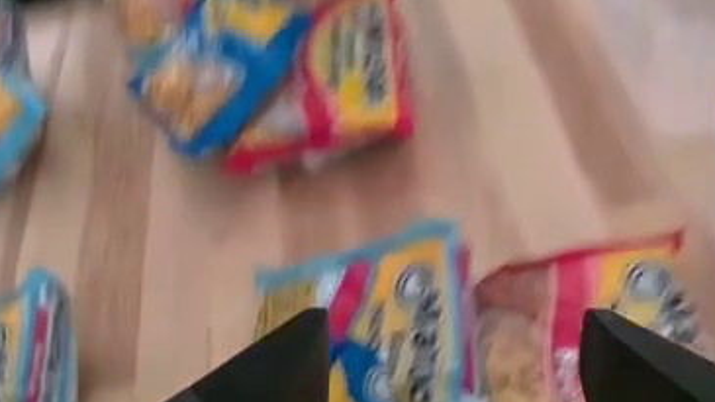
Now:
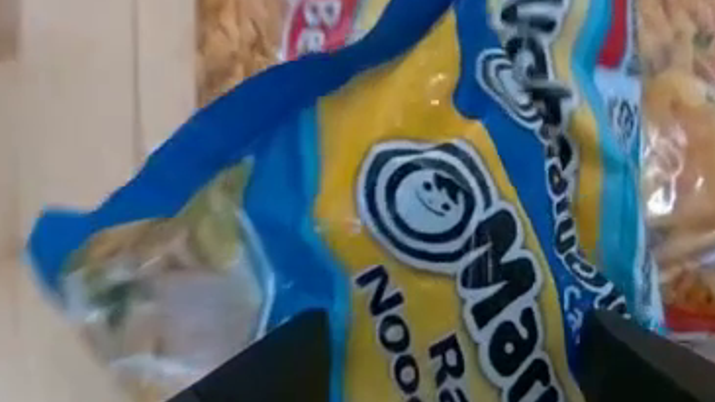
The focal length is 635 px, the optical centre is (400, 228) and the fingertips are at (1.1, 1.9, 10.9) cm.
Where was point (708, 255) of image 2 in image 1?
out of view
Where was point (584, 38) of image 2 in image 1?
[450, 380]
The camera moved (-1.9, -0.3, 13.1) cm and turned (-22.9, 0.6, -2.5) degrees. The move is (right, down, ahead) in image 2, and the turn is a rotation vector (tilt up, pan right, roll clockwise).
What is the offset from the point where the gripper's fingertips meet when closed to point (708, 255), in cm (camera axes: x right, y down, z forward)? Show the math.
Same point in image 1: out of view, so can't triangulate
Depth by eye ≈ 13.2 cm
Right of the camera = (x − centre x) × depth / focal length = (708 − 400) × 13.2 / 635 = 6.4 cm
Down from the camera = (y − centre y) × depth / focal length = (255 − 228) × 13.2 / 635 = 0.6 cm
Offset = (right, down, depth) − fingertips = (6.4, 0.6, 13.2) − (1.1, 1.9, 10.9) = (5.3, -1.3, 2.3) cm
Between the fingers? no
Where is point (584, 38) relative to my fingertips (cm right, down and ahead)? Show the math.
Same point in image 1: (450, 380)
Lens distortion: small
Corrected for the turn = (450, 380) rotated by (22.9, -0.6, 2.5) degrees = (442, 124)
Disparity in x = 442 − 584 = -142 px
Pixels from centre = 442 − 400 = 42 px
Depth = (focal length × move right − pixels from centre × move ahead) / disparity = (635 × (-1.9) − 42 × 13.1) / (-142) = (-1206.5 − 550.2) / (-142) = -1756.7 / (-142) = 12.4 cm
Right of the camera = (x − centre x) × depth / focal length = (584 − 400) × 12.4 / 635 = 3.6 cm
Down from the camera = (y − centre y) × depth / focal length = (38 − 228) × 12.4 / 635 = -3.7 cm
Offset = (right, down, depth) − fingertips = (3.6, -3.7, 12.4) − (1.1, 1.9, 10.9) = (2.5, -5.6, 1.5) cm
Between the fingers? no
